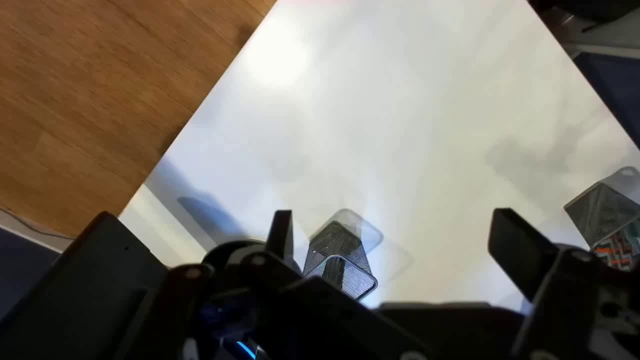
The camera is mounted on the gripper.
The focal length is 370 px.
The distance between the lens and pixel column 467, row 343 is 8cm.
Between pixel column 338, row 211 and pixel column 41, row 73, the one more in the foreground is pixel column 338, row 211.
Measured from the camera, pixel column 102, row 106 is 139cm away.
In camera coordinates, pixel column 413, row 224 has a depth of 63cm.
Pixel column 580, row 239 lies at roughly 64cm from the camera.
Measured from the camera, pixel column 459, row 60 is 49cm away.
